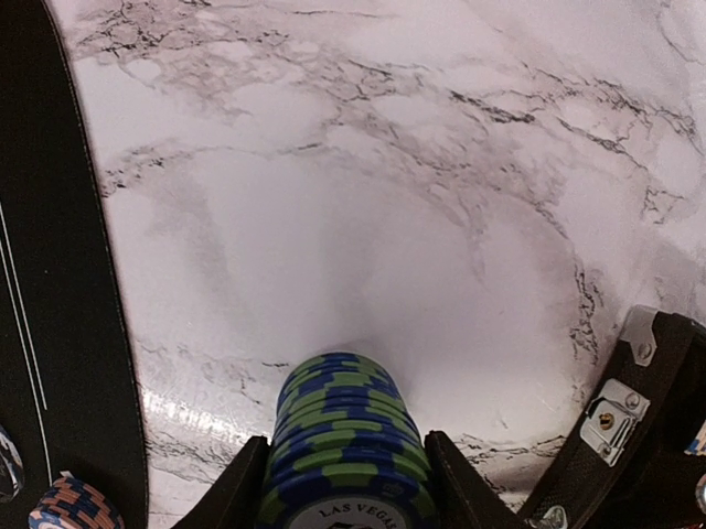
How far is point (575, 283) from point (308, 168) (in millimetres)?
100

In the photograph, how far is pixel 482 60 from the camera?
0.347 ft

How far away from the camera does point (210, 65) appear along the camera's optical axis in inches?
4.01

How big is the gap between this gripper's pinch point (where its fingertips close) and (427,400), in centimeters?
3.9

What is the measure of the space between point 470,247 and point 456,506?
0.248 ft

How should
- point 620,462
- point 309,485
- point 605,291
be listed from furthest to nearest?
1. point 605,291
2. point 620,462
3. point 309,485

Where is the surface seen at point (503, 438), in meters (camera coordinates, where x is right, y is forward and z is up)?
(0.061, 0.126, -0.067)

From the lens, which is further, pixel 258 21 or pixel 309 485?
pixel 258 21

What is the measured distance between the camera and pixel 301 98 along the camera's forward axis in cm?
10.5

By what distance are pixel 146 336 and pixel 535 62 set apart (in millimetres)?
161

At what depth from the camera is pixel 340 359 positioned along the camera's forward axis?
4.41 inches

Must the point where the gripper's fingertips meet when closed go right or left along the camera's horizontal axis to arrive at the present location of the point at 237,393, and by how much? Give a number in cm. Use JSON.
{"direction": "left", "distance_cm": 3.6}

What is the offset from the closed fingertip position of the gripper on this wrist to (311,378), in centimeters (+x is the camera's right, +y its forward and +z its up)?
(-1.0, 0.9, 1.9)

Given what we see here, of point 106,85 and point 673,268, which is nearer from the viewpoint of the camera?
point 106,85

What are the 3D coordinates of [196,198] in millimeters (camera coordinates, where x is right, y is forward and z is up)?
(-44, 108, 19)

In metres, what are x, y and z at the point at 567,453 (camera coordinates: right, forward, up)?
(0.092, 0.124, -0.079)

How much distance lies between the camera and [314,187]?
0.109m

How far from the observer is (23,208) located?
0.333ft

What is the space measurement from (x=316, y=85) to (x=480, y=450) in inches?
5.49

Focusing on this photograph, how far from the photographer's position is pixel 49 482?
118 mm

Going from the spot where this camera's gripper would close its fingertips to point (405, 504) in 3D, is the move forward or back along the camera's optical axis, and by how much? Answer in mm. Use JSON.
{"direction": "back", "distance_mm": 27}

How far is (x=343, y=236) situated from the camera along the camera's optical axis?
112 mm

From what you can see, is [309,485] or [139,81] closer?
[309,485]

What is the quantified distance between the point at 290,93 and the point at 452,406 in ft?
0.377

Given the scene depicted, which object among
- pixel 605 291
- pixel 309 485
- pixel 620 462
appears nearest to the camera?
pixel 309 485

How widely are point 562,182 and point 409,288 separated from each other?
6.4 cm

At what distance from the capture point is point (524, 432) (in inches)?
4.98
